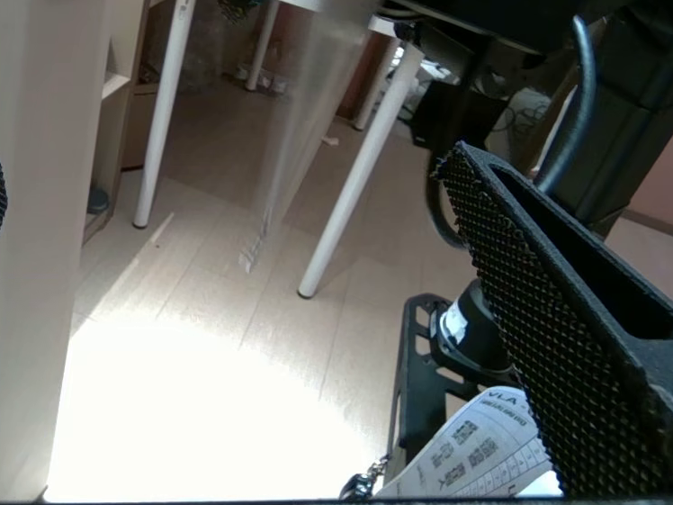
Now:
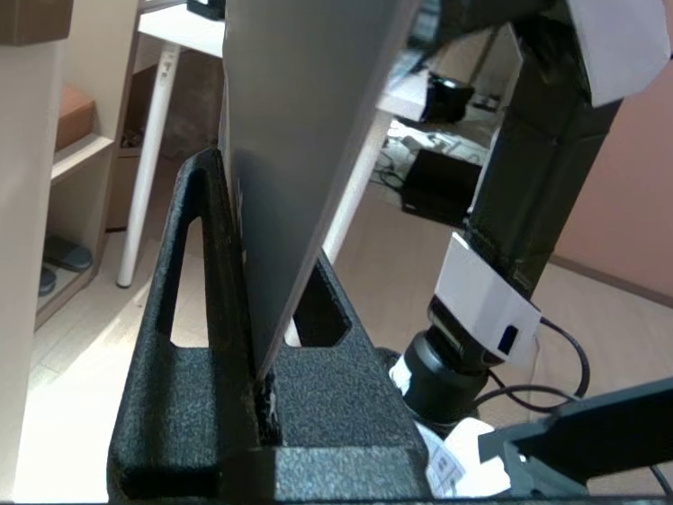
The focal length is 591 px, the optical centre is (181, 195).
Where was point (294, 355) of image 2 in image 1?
on the gripper
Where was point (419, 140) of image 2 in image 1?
[429, 71]
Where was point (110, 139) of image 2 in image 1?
[126, 77]
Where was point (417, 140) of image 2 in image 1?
[428, 71]
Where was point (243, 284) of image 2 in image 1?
on the gripper
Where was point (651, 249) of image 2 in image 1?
[663, 179]
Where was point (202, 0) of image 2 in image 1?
out of view
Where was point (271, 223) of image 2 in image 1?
on the gripper
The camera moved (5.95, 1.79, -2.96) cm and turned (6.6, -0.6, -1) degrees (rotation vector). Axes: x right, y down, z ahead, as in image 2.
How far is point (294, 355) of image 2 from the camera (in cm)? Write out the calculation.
Match in image 1: it moves with the camera, so can't triangulate
Depth ~ 8.2 cm
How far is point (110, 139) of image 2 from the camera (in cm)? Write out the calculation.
Match in image 1: (126, 77)
Lens distortion: small
Corrected for the turn = (126, 77) rotated by (-6.6, 0.6, 1) degrees = (135, 146)
Disparity in x = 135 - 110 = 25 px
Pixels from centre = 135 - 181 = -46 px
Depth = (focal length * move right - pixels from centre * move ahead) / disparity = (591 * 5.95 - (-46) * (-2.96)) / 25 = (3516.45 - 136.16) / 25 = 3380.29 / 25 = 135.2 cm
